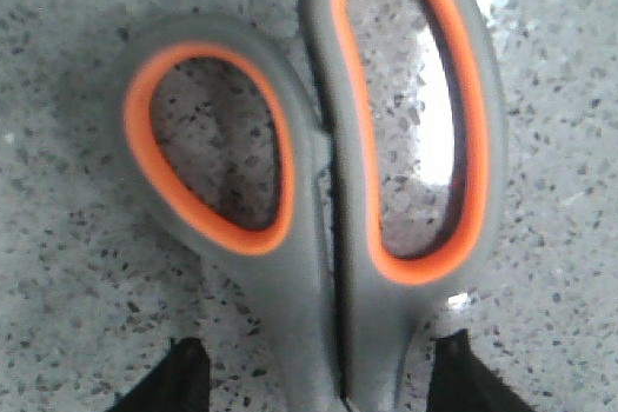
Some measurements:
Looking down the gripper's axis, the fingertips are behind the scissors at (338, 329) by 13 mm.
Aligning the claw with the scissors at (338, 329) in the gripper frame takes 4 mm right and 4 mm up.
